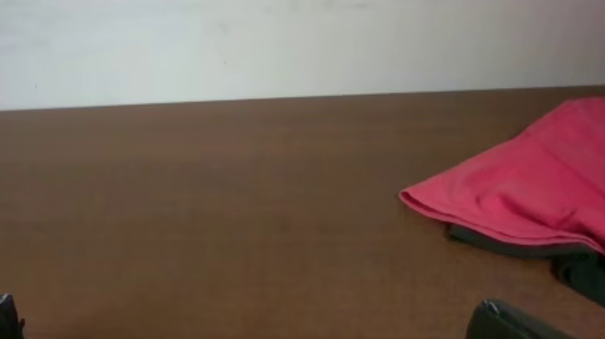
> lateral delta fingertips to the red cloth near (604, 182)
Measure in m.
Right 0.299 m.
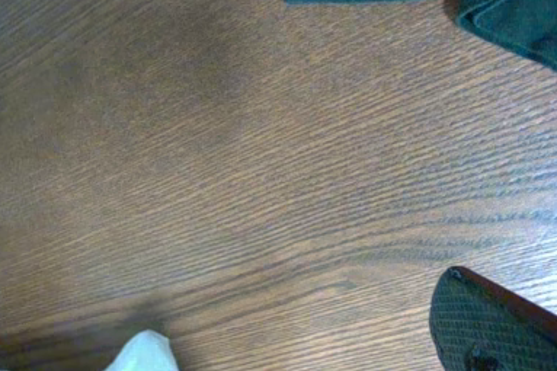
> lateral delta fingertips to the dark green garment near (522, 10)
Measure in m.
Right 0.123 m.
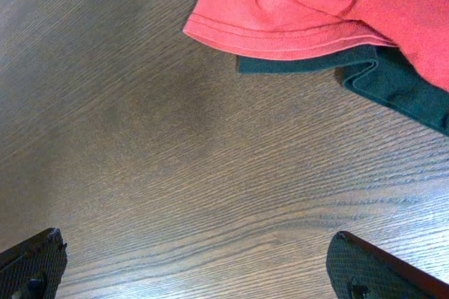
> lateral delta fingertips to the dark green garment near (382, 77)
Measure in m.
Right 0.123 m.
